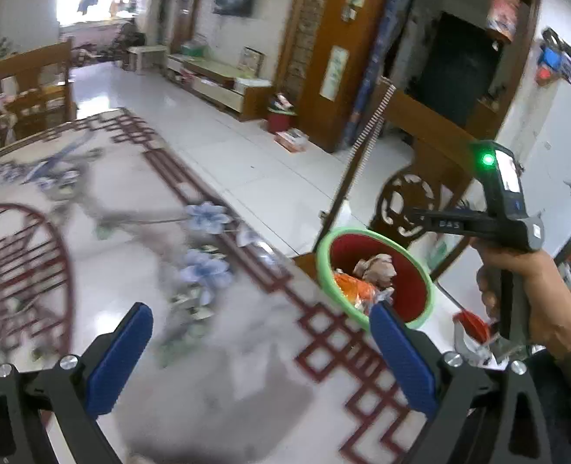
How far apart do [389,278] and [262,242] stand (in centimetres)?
31.1

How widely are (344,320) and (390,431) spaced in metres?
0.141

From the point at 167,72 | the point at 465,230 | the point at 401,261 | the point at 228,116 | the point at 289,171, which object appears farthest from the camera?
the point at 167,72

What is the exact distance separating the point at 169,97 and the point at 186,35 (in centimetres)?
137.7

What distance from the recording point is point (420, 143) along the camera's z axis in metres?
0.567

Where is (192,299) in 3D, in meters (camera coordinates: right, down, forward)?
(-0.097, 0.072, 0.264)

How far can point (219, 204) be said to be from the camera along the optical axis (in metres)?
0.379

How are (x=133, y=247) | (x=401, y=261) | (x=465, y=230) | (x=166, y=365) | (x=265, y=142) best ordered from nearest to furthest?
1. (x=166, y=365)
2. (x=465, y=230)
3. (x=133, y=247)
4. (x=401, y=261)
5. (x=265, y=142)

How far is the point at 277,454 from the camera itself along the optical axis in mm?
173

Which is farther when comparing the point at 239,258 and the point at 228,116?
the point at 228,116

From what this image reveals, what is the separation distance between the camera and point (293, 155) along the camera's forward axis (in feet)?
7.151

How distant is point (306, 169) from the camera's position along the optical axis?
2.058 meters

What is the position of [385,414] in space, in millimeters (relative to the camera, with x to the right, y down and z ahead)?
(107, 186, 216)

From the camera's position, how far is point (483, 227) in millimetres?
210

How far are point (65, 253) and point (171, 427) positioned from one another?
23.9cm

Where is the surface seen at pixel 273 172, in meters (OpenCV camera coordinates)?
(-0.087, -0.434, 1.908)

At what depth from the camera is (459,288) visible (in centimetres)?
147.6

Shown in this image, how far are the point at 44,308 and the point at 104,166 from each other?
0.277 meters

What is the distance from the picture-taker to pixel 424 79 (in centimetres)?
300.3

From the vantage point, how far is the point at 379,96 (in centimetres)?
57.8

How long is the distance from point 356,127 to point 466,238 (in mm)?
2180

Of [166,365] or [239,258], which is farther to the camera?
[239,258]

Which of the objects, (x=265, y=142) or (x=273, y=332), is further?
(x=265, y=142)
